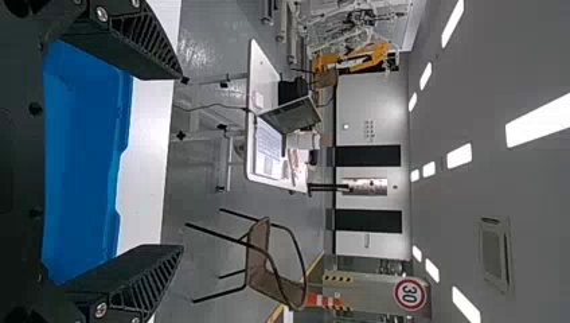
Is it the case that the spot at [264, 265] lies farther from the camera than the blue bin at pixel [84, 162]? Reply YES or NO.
YES

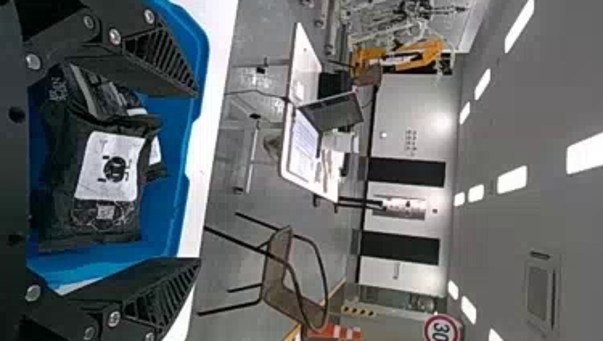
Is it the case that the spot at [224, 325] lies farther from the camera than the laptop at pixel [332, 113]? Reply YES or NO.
YES

